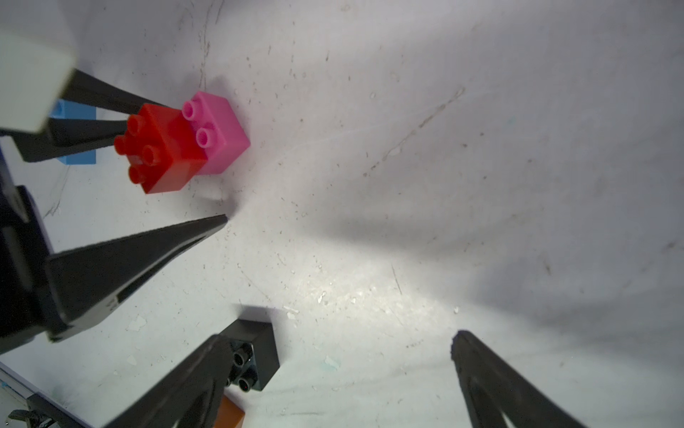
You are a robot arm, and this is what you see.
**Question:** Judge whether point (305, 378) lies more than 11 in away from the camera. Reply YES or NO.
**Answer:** NO.

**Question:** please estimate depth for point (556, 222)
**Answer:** ~3.8 in.

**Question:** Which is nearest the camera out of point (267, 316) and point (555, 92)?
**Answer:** Point (555, 92).

